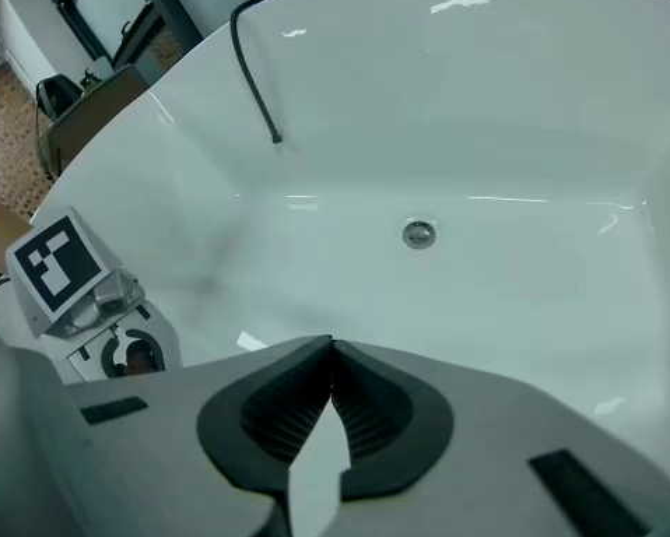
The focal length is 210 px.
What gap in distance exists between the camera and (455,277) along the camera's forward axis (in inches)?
13.70

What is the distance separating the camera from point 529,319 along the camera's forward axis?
27.0cm

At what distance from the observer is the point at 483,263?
33.1 cm

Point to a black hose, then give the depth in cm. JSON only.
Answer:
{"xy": [244, 66], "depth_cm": 25.5}

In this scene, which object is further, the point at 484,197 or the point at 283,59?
the point at 484,197

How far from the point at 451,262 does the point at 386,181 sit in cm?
20.3

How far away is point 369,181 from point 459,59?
0.892 ft

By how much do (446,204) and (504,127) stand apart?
17.8cm

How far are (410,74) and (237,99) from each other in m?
0.33

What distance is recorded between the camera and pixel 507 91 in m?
0.18

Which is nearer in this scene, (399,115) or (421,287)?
(399,115)

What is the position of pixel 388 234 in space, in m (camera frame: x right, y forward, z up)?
(0.110, 0.426, 0.070)

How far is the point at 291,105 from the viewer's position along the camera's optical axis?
1.027 feet

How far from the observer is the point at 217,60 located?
255 millimetres

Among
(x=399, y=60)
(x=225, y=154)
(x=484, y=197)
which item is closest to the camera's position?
(x=399, y=60)

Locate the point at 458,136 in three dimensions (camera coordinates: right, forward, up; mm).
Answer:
(196, 265, 205)

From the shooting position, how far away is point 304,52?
0.729ft

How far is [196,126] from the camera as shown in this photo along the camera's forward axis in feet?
1.33
